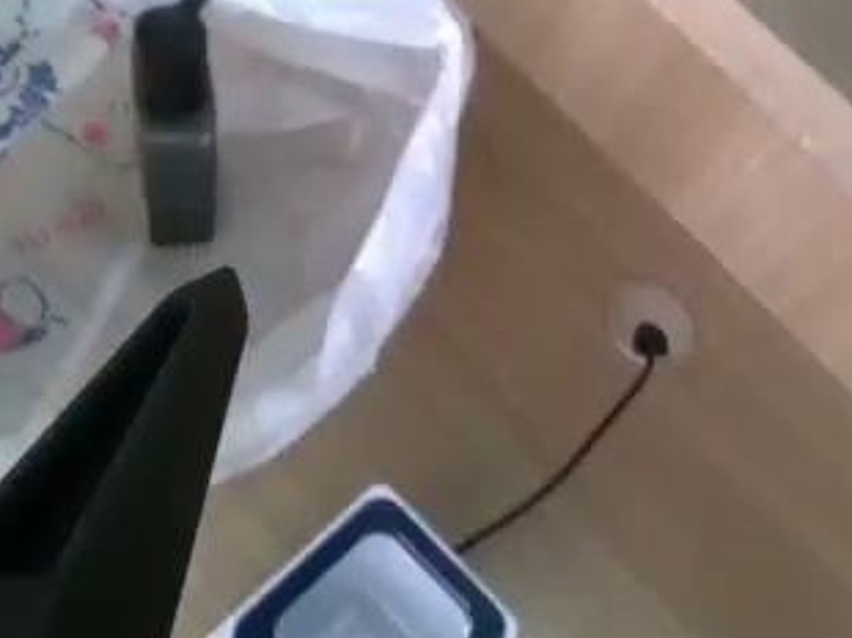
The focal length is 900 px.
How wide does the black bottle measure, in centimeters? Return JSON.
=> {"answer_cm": 3.6}
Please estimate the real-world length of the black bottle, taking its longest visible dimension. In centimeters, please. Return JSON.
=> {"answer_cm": 12.2}
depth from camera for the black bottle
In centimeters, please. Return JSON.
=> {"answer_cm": 42.1}
